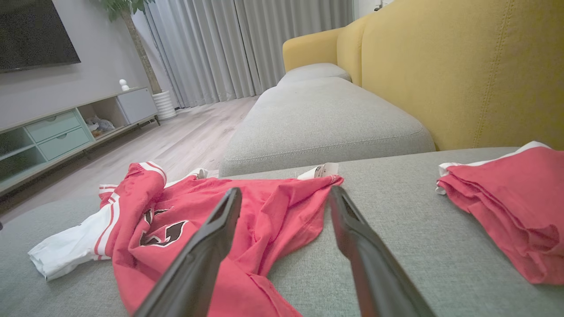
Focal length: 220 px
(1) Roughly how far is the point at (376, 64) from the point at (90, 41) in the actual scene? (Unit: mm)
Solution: Around 2996 mm, point to point.
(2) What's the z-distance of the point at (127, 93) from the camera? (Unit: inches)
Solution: I'd estimate 89.8 in.
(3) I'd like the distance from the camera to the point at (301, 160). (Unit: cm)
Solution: Somewhere near 52.8 cm.
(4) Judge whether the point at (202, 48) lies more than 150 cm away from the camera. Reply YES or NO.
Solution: YES
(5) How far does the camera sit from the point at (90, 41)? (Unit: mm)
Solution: Approximately 2265 mm.
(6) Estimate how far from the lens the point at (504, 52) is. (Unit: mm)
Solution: I'd say 351 mm.
